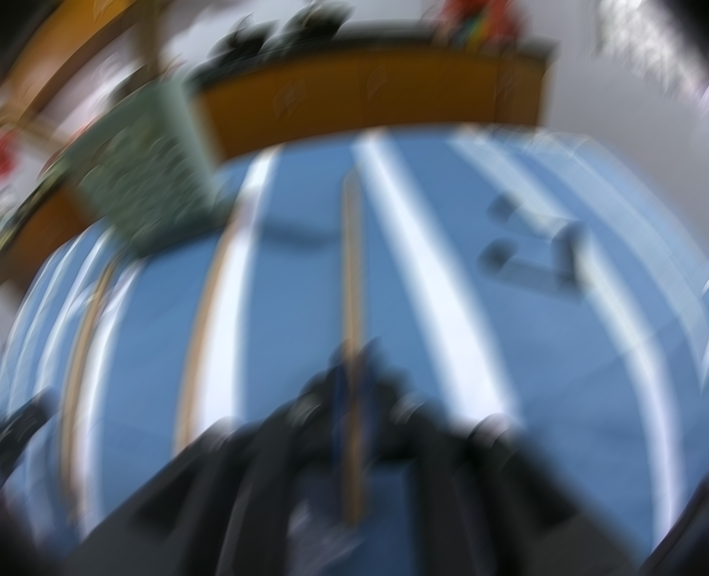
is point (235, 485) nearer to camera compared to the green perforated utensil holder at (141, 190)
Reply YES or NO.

YES

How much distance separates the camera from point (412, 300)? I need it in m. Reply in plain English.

It's 0.150 meters away.

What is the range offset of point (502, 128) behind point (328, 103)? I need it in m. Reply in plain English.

0.199 meters, approximately.

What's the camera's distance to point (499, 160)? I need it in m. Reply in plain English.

Somewhere near 0.254 meters.

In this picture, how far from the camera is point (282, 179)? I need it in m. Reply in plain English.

Its depth is about 0.256 meters.

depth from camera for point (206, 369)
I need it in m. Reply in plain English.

It's 0.135 meters away.

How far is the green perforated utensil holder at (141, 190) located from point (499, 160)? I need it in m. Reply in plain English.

Roughly 0.358 meters.

